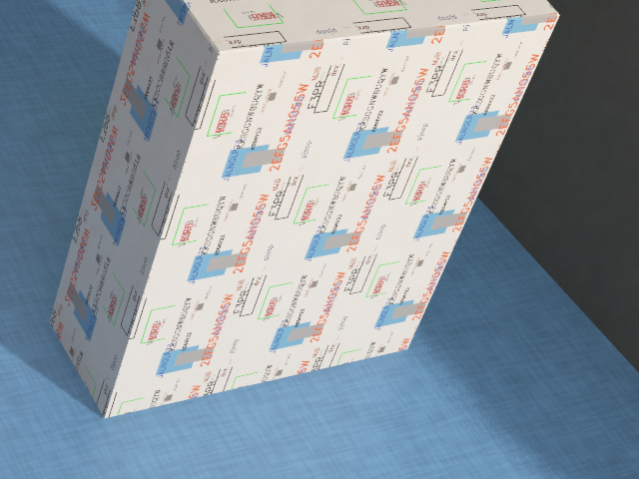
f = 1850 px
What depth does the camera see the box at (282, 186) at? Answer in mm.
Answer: 749
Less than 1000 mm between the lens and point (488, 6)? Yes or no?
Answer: Yes.
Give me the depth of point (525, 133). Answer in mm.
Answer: 954
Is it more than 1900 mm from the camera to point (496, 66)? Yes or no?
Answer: No.
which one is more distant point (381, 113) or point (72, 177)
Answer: point (72, 177)
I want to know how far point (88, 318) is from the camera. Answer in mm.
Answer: 801
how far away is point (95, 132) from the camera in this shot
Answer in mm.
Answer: 943
